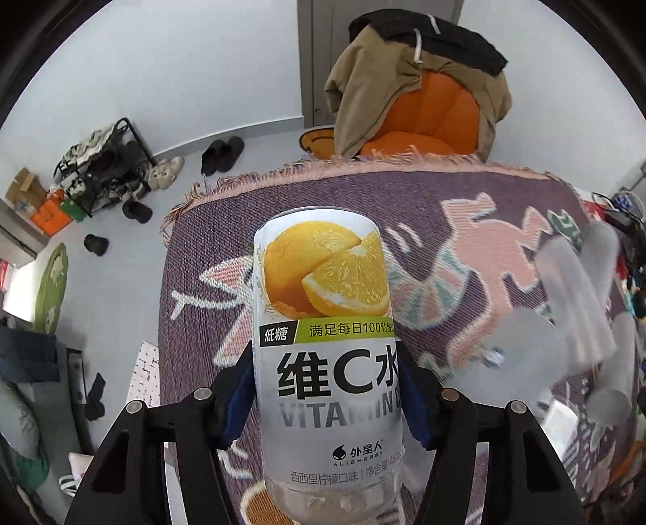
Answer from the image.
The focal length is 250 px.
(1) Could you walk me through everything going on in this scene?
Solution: A black gripper holds a bottle with a fruit-printed label above a table covered by a fringed, patterned cloth, with translucent cups lying on the right. Behind the table is an orange chair with a tan and a black garment draped over it. Shoes sit on a small rack and on the grey floor to the left, near white walls.
(2) whats closer to the camera the white drink bottle seen at (327, 343) or point (324, 137)
Solution: The white drink bottle seen at (327, 343).
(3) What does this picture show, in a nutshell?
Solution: A black robotic gripper is holding a labelled vitamin C drink bottle over a cloth-covered table in a lived-in room.
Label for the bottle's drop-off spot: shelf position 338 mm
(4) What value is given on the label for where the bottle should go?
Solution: The label gives 338 mm.
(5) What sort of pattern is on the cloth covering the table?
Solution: It has pale pink, white and teal animal-like figures on a purple background.
(6) Measure the white drink bottle seen at (327, 343) to point (365, 323), straight line.
Solution: 15 mm.
